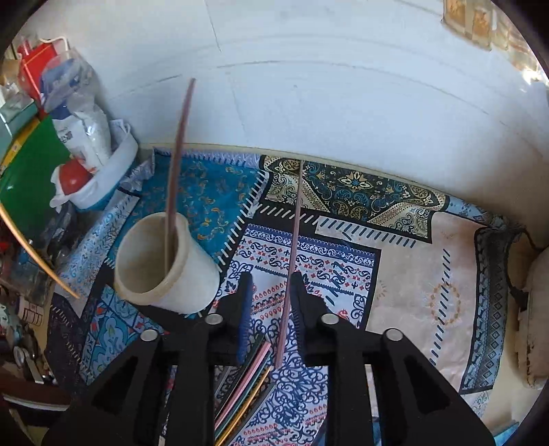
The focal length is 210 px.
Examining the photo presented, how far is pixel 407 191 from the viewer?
20.3 centimetres

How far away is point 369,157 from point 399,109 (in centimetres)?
7.6

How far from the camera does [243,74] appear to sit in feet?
0.633

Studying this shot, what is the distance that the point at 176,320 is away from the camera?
0.749 ft

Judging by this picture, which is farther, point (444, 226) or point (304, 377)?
point (444, 226)

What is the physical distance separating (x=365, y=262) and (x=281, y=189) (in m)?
0.154

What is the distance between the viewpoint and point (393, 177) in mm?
223

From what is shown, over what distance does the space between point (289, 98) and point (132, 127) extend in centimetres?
34.0

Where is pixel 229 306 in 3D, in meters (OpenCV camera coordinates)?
(-0.017, 0.036, 0.089)

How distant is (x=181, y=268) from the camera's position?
0.161 m

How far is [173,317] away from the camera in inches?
9.08

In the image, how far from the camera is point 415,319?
18.2 centimetres

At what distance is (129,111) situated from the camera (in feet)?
0.976

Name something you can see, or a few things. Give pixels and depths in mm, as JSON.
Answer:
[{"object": "reddish-brown chopstick", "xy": [295, 240], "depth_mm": 250}, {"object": "patterned cloth", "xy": [395, 274], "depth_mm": 213}, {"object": "cup", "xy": [161, 264], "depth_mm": 216}]

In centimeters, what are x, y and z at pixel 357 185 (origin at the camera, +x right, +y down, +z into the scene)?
(10.5, -4.8, 23.0)

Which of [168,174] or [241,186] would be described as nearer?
[241,186]

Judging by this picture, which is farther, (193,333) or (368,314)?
(368,314)

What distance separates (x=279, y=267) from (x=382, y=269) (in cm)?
12.3
